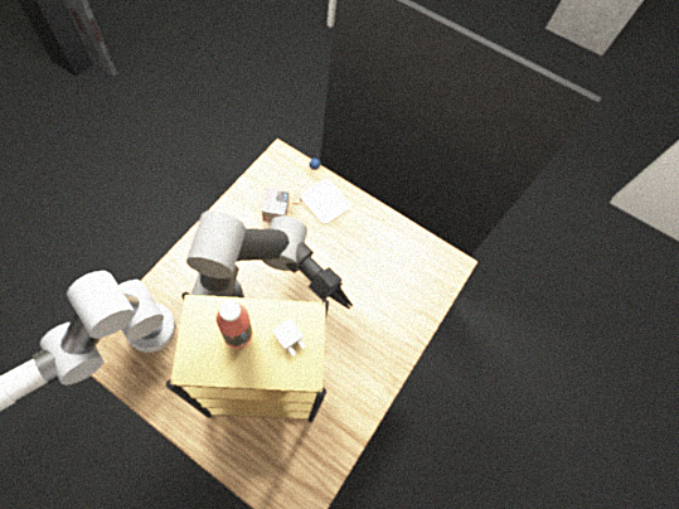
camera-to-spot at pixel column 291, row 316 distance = 0.88 meters
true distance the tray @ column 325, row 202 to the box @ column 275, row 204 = 0.18 meters
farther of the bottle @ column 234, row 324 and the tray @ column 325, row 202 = the tray
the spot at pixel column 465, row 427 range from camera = 2.13 meters
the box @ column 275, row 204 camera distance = 1.41 meters
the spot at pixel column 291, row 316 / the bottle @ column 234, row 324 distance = 0.15 meters
